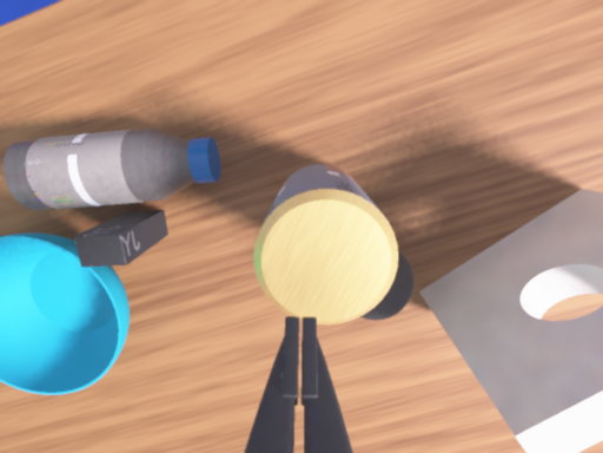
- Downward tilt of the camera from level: 75°
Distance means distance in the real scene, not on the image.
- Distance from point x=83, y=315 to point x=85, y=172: 140 mm
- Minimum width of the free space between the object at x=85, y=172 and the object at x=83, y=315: 16 mm
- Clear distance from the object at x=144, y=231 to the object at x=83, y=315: 8 mm
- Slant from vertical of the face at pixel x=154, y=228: 0°
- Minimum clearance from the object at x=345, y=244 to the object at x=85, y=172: 43 mm
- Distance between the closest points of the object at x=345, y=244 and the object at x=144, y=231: 89 mm
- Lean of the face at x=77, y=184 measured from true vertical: 74°
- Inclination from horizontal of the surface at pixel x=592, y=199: 90°
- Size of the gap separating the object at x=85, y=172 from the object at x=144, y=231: 11 mm
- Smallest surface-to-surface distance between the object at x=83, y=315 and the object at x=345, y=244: 119 mm
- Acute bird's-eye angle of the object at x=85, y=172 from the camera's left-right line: 5°
